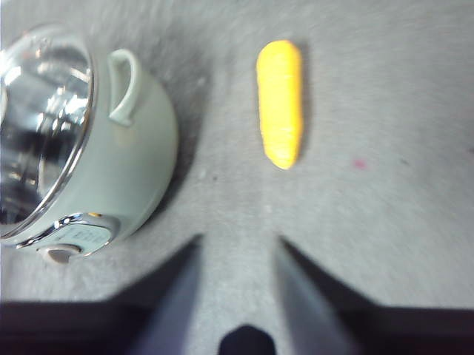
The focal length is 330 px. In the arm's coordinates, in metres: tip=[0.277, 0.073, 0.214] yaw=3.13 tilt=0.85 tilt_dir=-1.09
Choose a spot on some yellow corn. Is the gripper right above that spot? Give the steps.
Yellow corn: at (278, 62)
Spot straight below the gripper: (352, 282)
Gap right in the image ~ -0.040 m
Gap up in the image ~ 0.211 m
Image right, in the arm's axes = (cos(yaw), sin(yaw)) = (cos(3.13), sin(3.13)) = (-1.000, 0.012)
Image up, in the arm's axes = (-sin(yaw), cos(yaw)) = (-0.012, -1.000)
Move = gap right * image right + gap up * image up = -0.040 * (-1.000, 0.012) + 0.211 * (-0.012, -1.000) = (0.037, -0.211) m
Target = tip + move = (0.277, 0.073) + (0.037, -0.211) = (0.314, -0.138) m
Length of the move = sqrt(0.037**2 + (-0.211)**2) = 0.214 m
Lined up (within 0.02 m)? 0.214 >= 0.02, so no
